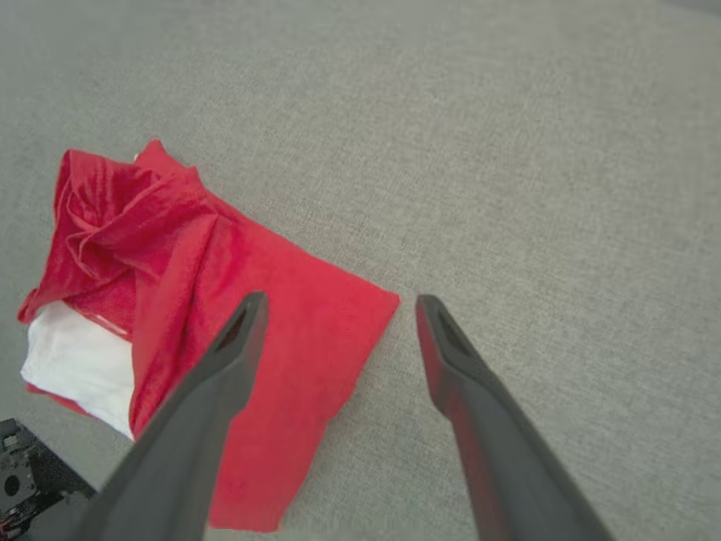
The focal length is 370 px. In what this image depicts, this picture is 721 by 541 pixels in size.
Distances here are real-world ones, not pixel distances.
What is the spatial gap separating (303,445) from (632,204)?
227mm

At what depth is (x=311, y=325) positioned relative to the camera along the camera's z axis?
202mm

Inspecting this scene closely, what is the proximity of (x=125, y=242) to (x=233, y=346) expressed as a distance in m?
0.157

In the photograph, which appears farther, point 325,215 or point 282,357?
point 325,215

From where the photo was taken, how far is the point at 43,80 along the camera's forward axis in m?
0.309

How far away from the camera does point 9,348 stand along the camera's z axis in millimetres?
254

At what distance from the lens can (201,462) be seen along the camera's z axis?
62mm

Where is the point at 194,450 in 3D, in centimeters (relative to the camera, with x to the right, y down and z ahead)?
(-2.9, 3.1, 6.1)

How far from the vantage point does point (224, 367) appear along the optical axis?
0.253ft

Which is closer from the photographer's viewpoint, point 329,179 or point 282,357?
point 282,357

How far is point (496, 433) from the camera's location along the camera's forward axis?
70 millimetres

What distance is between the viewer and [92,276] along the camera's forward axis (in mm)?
202

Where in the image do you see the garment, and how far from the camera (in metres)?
[185, 248], 0.194 metres

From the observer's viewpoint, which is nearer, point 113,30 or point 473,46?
point 473,46

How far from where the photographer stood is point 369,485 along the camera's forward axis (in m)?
0.198

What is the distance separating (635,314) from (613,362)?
0.028 meters

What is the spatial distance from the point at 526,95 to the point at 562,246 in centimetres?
10.7

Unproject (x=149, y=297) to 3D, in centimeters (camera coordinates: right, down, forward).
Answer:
(-11.9, 1.6, 19.8)
